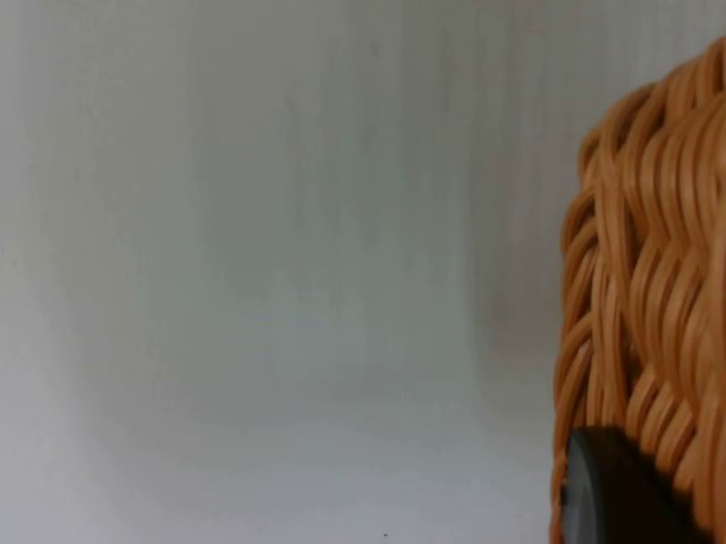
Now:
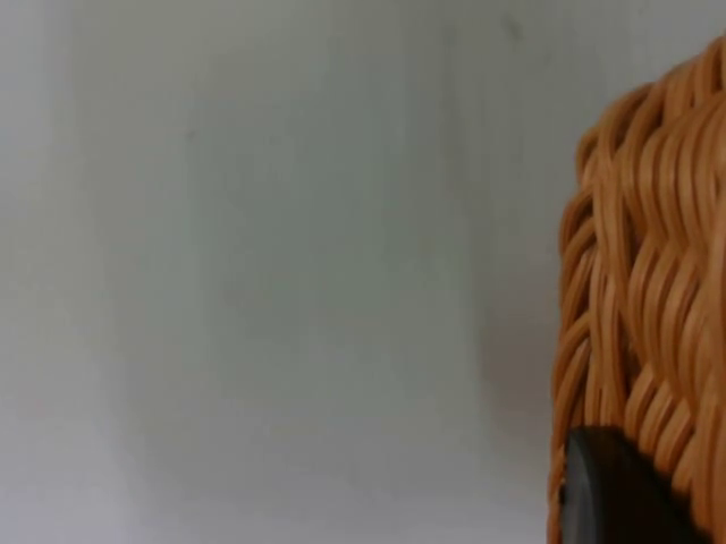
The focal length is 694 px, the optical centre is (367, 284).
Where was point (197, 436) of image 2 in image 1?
[326, 285]
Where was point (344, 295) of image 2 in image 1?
[453, 158]
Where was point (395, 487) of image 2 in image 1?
[493, 339]
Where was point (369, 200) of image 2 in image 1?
[478, 64]
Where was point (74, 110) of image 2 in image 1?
out of view
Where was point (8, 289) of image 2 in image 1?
[164, 141]
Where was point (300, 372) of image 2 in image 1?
[413, 230]
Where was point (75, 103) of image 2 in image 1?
out of view
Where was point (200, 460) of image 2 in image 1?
[328, 307]
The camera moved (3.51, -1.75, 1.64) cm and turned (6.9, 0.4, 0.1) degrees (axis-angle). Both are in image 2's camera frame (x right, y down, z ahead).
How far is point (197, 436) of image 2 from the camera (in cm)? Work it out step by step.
Match in image 1: (326, 285)
Lens distortion: small
With the camera's turn undone = (326, 285) rotated by (-6.9, -0.4, -0.1) degrees = (321, 369)
Shift in x = 321 − 197 = 124 px
Pixels from centre = 321 − 367 = -46 px
Depth = (focal length × move right − pixels from centre × move ahead) / shift = (694 × 3.51 − (-46) × 1.64) / 124 = (2435.94 − (-75.44)) / 124 = 2511.38 / 124 = 20.3 cm
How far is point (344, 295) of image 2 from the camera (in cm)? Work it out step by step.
Match in image 1: (453, 158)
Lens distortion: small
With the camera's turn undone = (453, 158) rotated by (-6.9, -0.4, -0.1) degrees = (447, 243)
Shift in x = 447 − 344 = 103 px
Pixels from centre = 447 − 367 = 80 px
Depth = (focal length × move right − pixels from centre × move ahead) / shift = (694 × 3.51 − 80 × 1.64) / 103 = (2435.94 − 131.2) / 103 = 2304.74 / 103 = 22.4 cm
